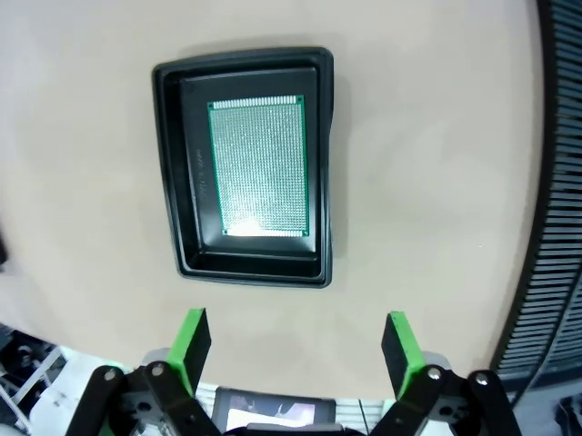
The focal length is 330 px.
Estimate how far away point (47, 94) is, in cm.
26.8
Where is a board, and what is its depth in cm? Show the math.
Pixel: (261, 165)
Endpoints: (255, 98), (262, 236)
Size in the image = √((262 − 255)² + (236 − 98)²) = 138 px
Physical size ≈ 12.0 cm
Depth = focal length × physical size ÷ size in the image = 330 × 12.0 ÷ 138 = 28.7 cm
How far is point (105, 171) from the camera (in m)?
0.294
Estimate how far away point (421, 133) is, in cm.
23.5
